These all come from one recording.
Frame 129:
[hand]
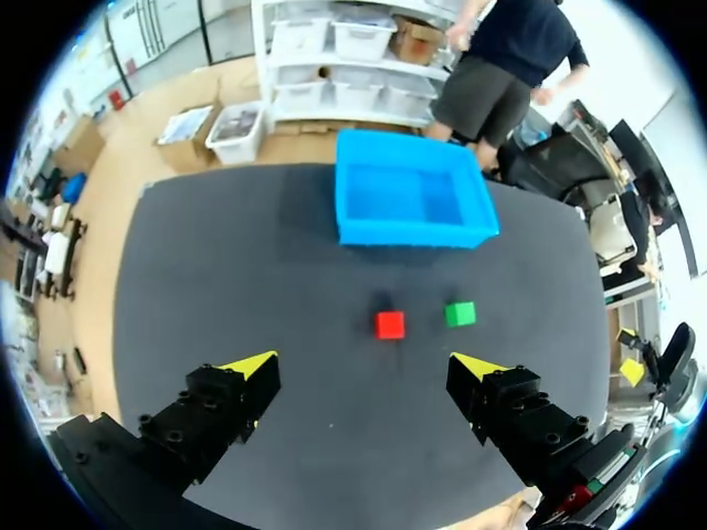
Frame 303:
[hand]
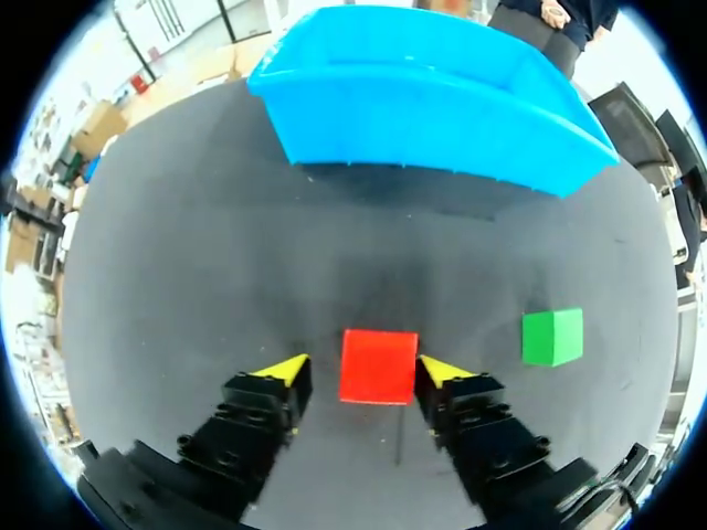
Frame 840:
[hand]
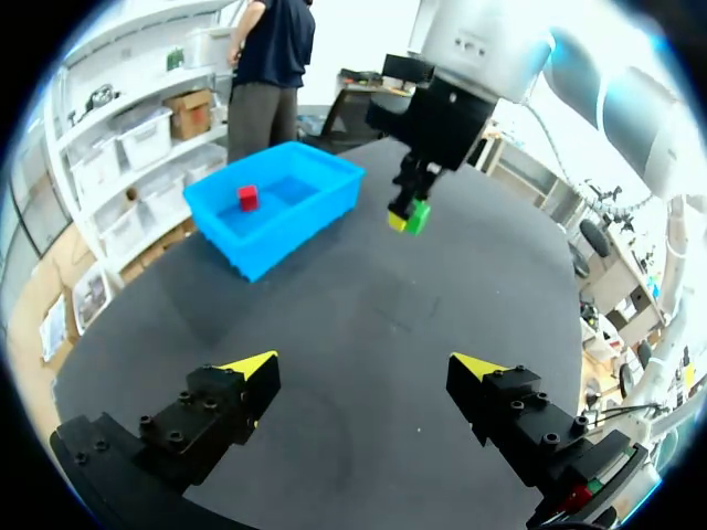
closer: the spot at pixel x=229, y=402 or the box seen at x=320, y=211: The spot at pixel x=229, y=402
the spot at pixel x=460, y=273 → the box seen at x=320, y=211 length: 0.225 m
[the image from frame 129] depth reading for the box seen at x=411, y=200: 0.364 m
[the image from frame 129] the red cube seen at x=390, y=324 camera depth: 0.273 m
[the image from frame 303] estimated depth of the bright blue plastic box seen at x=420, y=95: 0.079 m
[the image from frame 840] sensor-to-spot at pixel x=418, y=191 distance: 0.202 m
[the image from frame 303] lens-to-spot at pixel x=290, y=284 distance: 0.119 m
